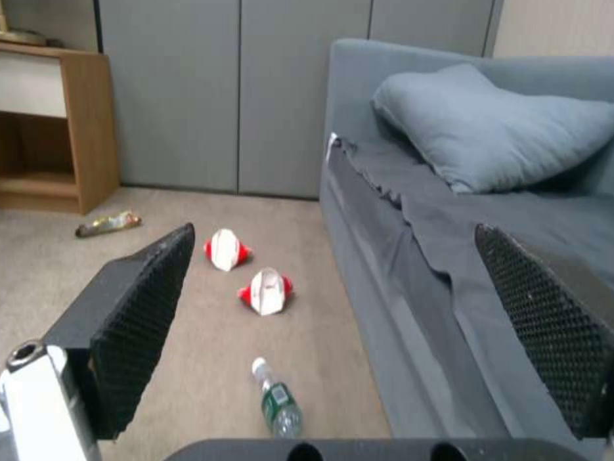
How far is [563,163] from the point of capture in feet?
2.62

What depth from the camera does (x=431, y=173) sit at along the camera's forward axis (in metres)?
0.85

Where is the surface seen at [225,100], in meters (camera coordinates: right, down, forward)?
(-0.358, -0.426, 1.403)

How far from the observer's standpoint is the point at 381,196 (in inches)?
25.99

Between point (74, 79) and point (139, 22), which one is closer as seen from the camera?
point (74, 79)

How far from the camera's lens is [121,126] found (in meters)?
1.39

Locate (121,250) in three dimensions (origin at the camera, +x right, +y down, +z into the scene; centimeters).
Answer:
(-60.1, 4.9, 103.0)

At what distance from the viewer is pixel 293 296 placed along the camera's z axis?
920 millimetres

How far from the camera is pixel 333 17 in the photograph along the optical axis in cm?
134.0

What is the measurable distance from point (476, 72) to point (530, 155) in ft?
1.62

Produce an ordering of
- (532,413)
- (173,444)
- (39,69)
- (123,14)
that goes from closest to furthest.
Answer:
(532,413) < (173,444) < (39,69) < (123,14)

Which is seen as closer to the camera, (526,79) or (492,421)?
(492,421)

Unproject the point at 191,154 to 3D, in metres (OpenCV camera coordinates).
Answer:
(-0.529, -0.259, 1.462)

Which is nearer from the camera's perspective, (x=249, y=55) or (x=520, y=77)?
(x=520, y=77)

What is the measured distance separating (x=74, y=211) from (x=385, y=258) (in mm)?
1197

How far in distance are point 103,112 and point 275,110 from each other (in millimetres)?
698

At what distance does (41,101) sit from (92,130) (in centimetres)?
18.1

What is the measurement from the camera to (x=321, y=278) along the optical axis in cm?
100.7

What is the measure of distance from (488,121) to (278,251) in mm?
695

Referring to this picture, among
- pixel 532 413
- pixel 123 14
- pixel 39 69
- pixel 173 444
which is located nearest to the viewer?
pixel 532 413

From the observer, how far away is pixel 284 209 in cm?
142.6

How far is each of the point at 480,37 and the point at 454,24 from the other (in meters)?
0.14

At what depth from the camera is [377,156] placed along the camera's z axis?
3.054 feet
